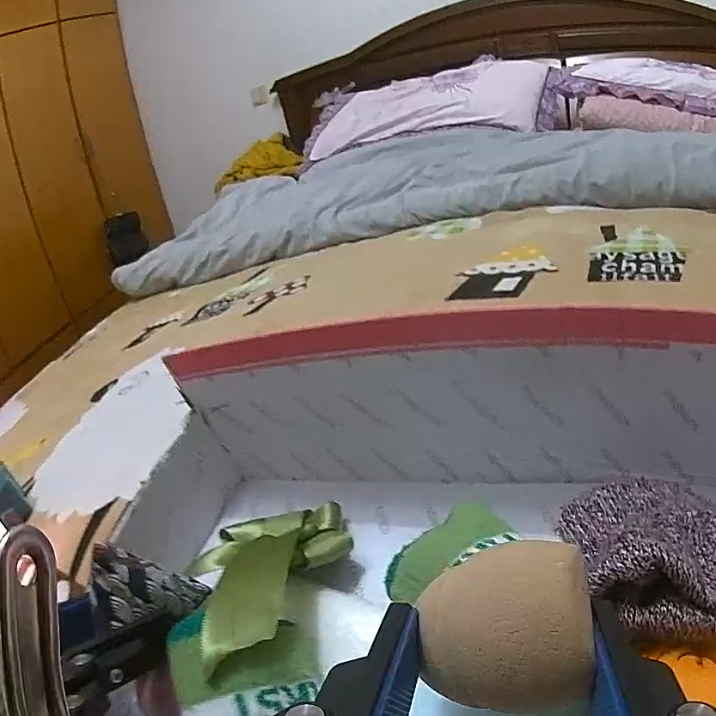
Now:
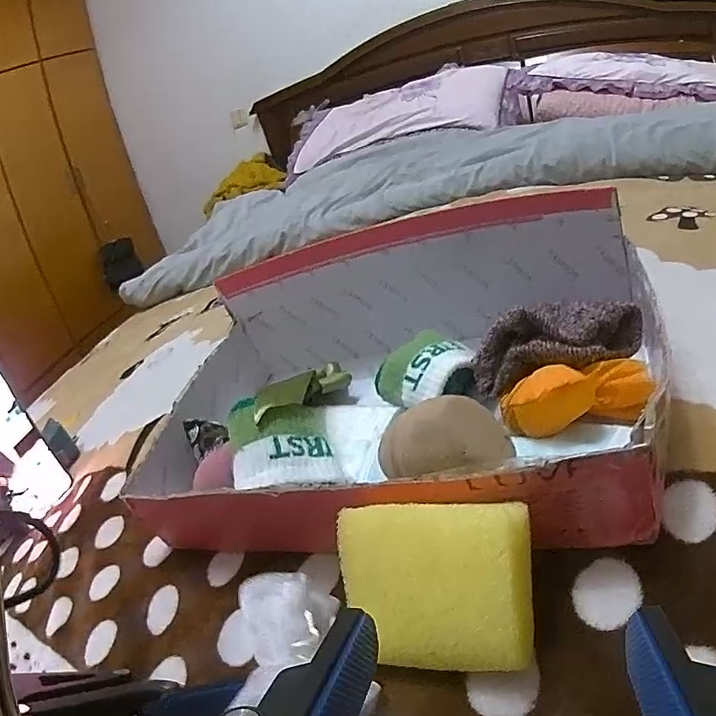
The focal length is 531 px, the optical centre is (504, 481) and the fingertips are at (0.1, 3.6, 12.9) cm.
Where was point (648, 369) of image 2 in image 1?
out of view
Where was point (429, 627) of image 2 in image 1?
out of view
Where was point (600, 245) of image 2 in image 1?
out of view
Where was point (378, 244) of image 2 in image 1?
[399, 343]
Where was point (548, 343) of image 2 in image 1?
[686, 612]
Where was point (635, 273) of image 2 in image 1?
out of view
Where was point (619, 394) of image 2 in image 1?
out of view
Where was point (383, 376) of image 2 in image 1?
[403, 577]
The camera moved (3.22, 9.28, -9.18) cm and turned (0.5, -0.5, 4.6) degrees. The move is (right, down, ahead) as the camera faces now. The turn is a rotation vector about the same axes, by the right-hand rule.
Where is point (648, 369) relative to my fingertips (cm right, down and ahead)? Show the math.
Match in image 1: out of view, so can't triangulate
Depth by eye ≈ 22.1 cm
Right of the camera ≈ 6.3 cm
Down from the camera ≈ -4.9 cm
From the fingertips = (right, down, depth) - fingertips = (6.3, -4.9, 22.1) - (0.1, 3.6, 12.9) = (6.2, -8.5, 9.2) cm
Between the fingers? no
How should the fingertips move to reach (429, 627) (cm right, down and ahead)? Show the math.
Match in image 1: out of view, so can't triangulate
Depth by eye ≈ 16.6 cm
Right of the camera = (x - centre x) × depth / focal length = (429 - 504) × 16.6 / 531 = -2.3 cm
Down from the camera = (y - centre y) × depth / focal length = (627 - 481) × 16.6 / 531 = 4.6 cm
From the fingertips = (right, down, depth) - fingertips = (-2.3, 4.6, 16.6) - (0.1, 3.6, 12.9) = (-2.4, 1.0, 3.7) cm
Between the fingers? no
